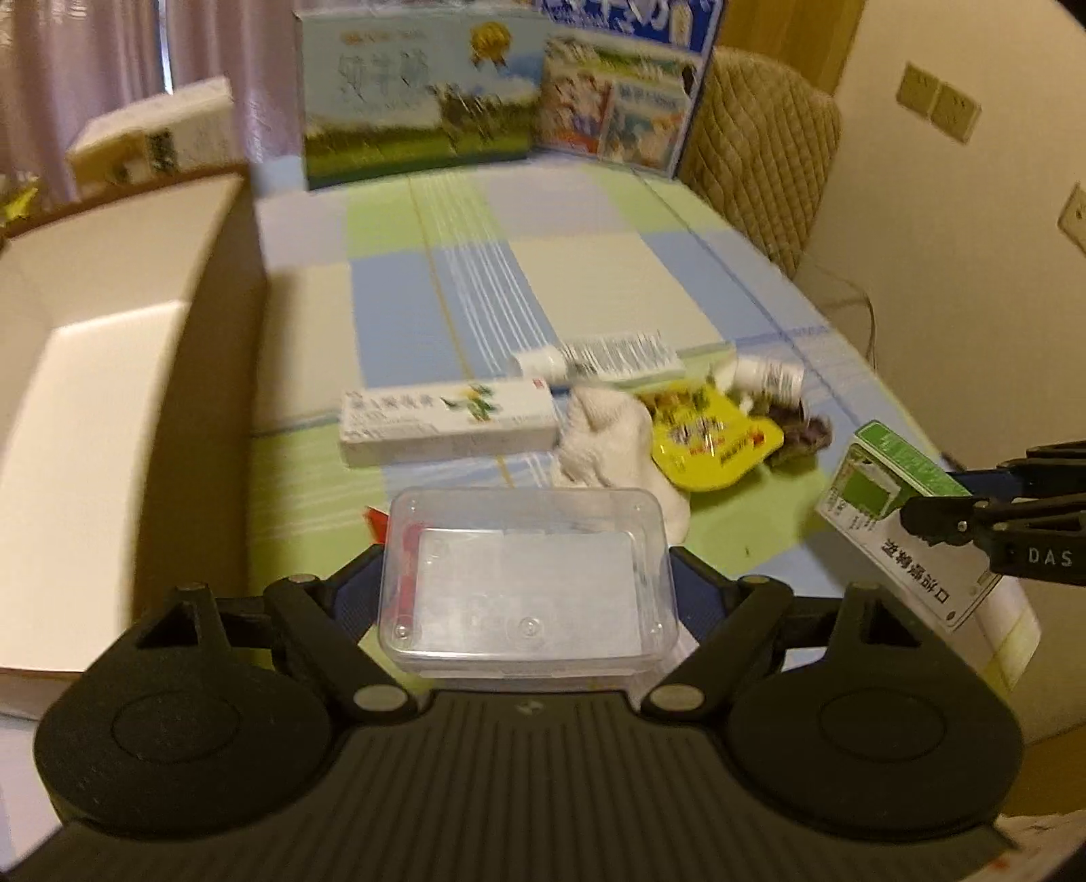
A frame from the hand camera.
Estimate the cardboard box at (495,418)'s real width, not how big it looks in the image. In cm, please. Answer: roughly 4.3 cm
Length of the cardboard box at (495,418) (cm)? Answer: It's about 12.1 cm long.
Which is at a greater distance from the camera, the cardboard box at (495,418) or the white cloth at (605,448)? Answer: The cardboard box is more distant.
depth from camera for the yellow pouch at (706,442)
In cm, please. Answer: It's 28.6 cm away.
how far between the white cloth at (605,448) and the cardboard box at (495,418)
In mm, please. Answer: Around 69 mm, point to point.
